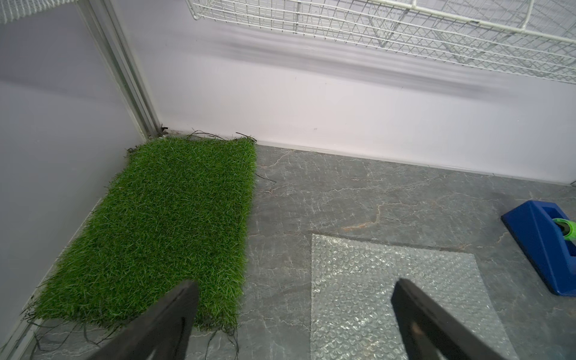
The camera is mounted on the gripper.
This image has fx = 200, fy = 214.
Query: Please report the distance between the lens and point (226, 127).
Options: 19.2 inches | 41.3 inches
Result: 19.2 inches
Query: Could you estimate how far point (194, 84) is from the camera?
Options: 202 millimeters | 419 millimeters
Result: 419 millimeters
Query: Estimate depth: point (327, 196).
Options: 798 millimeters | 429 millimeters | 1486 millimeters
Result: 429 millimeters
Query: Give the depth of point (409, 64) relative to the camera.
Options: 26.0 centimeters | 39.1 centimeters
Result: 39.1 centimeters
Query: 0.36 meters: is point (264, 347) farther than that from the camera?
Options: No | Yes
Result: No
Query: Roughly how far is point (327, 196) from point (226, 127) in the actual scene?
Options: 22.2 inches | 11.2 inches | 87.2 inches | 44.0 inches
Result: 11.2 inches
